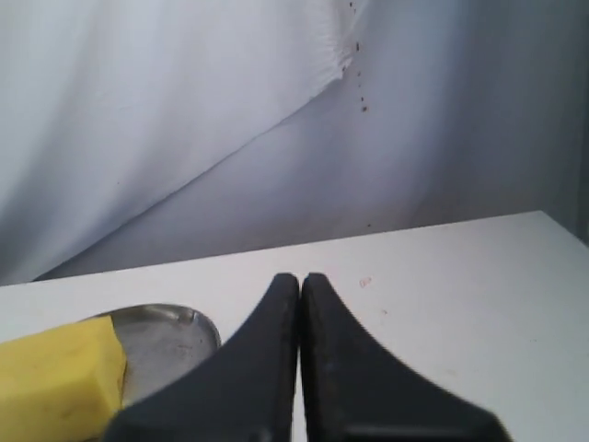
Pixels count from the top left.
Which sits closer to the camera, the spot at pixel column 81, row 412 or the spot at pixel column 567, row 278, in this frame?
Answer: The spot at pixel column 81, row 412.
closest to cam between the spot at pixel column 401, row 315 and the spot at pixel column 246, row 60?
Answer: The spot at pixel column 401, row 315.
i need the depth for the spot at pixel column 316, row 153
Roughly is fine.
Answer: 921 mm.
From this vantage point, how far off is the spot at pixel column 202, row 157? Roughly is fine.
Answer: 925 mm.
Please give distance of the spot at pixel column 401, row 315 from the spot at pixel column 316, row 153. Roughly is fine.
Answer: 471 mm.
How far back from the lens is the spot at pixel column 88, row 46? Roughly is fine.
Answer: 847 mm.
